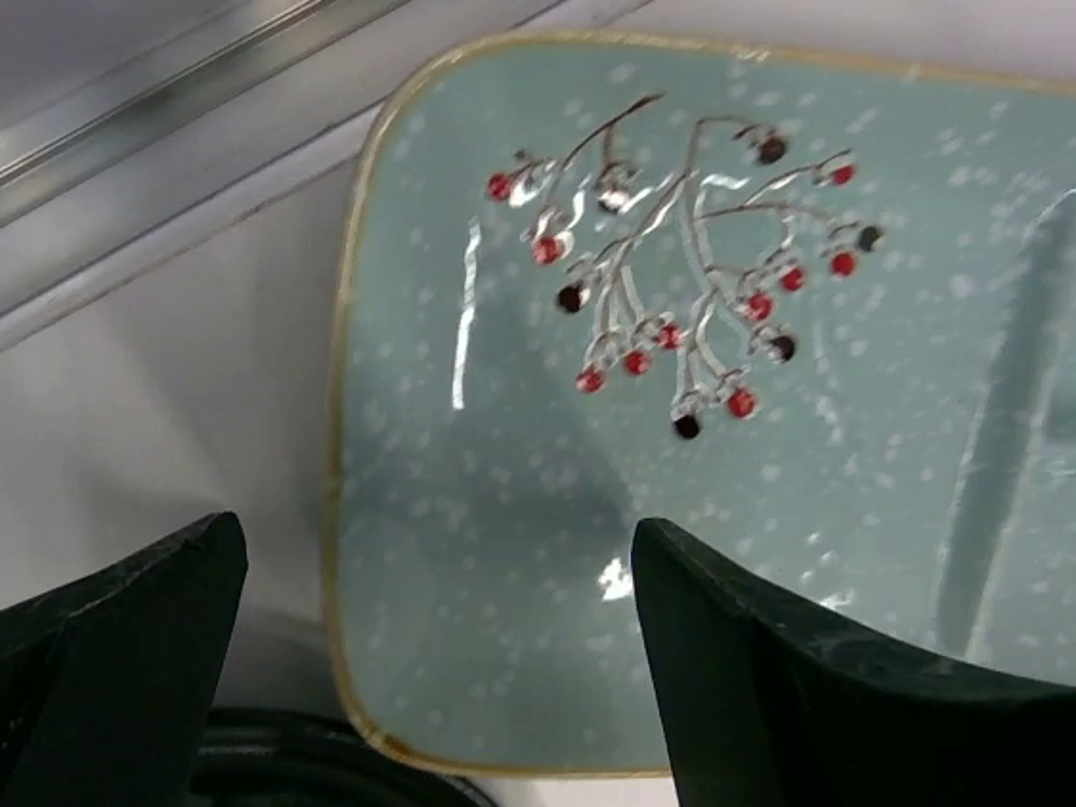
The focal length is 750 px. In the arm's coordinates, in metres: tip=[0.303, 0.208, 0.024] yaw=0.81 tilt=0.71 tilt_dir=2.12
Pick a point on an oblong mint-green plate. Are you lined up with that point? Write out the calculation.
Oblong mint-green plate: pixel (903, 479)
Where the gripper would land if lowered straight down: (434, 533)
Offset right in the picture ≈ 0.108 m
Offset up in the picture ≈ 0.006 m
Picture right, in the arm's axes = (cos(yaw), sin(yaw)) = (cos(0.81), sin(0.81)) = (0.689, 0.724)
Picture up, in the arm's axes = (-sin(yaw), cos(yaw)) = (-0.724, 0.689)
Move = offset right · picture right + offset up · picture up = 0.108 · (0.689, 0.724) + 0.006 · (-0.724, 0.689) = (0.070, 0.082) m
Target = tip + move = (0.303, 0.208) + (0.070, 0.082) = (0.373, 0.290) m
Distance to move = √(0.070² + 0.082²) = 0.108 m
Lined up (within 0.02 m)? 0.108 ≥ 0.02, so no
